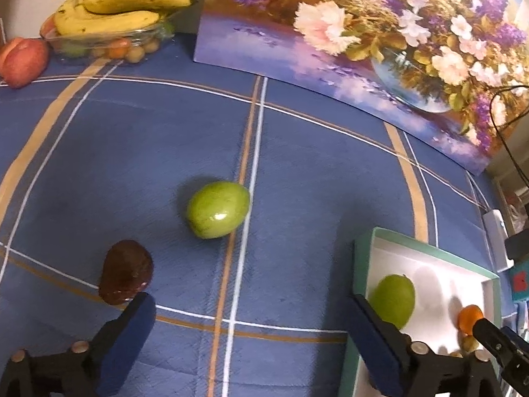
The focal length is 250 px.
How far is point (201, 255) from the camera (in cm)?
17.9
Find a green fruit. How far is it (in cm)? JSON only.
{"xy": [215, 211], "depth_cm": 16.3}
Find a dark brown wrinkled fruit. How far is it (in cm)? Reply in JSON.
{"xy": [126, 272], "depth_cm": 14.0}
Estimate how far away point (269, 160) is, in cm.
22.5
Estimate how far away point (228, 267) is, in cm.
18.1
